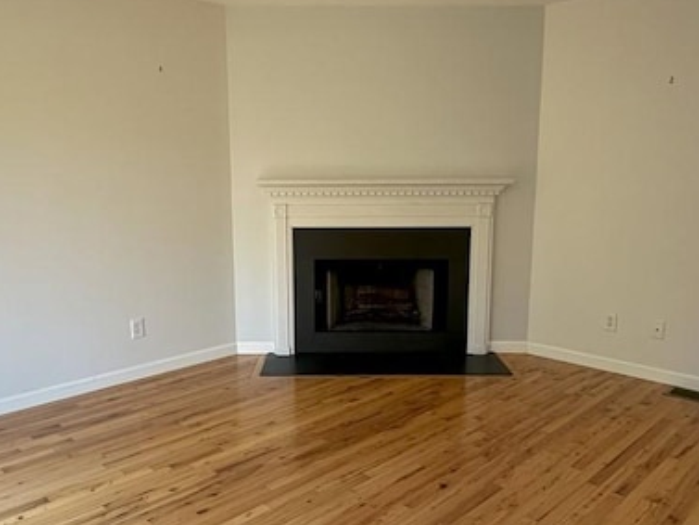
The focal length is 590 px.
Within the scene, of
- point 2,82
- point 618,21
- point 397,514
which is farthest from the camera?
point 618,21

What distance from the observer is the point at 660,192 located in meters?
3.82

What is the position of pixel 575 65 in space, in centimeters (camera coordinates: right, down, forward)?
(154, -134, 409)

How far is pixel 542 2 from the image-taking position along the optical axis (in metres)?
4.08

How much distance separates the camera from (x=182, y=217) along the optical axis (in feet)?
13.5

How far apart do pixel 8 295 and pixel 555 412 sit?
10.6 ft

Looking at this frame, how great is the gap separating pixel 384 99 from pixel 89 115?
1.97 m

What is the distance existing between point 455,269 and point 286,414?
171 centimetres

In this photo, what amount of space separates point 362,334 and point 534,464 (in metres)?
1.90

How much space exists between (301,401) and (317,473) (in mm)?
909

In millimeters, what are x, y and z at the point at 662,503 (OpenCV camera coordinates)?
(1327, 1023, 2468)

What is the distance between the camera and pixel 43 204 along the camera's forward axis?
3.45 meters

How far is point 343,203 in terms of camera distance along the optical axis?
4237 mm

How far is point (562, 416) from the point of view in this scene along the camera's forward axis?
335 cm

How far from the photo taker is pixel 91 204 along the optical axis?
364 centimetres

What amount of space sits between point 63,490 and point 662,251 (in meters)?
3.71

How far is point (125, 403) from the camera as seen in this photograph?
11.7ft

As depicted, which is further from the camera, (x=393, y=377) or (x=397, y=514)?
(x=393, y=377)

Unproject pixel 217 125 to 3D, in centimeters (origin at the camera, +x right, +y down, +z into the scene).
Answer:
(-94, -97, 422)

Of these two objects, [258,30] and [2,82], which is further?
[258,30]

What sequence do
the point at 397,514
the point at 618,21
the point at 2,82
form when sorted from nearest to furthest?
1. the point at 397,514
2. the point at 2,82
3. the point at 618,21

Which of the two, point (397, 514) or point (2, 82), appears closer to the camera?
point (397, 514)

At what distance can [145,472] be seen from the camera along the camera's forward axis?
8.97 ft
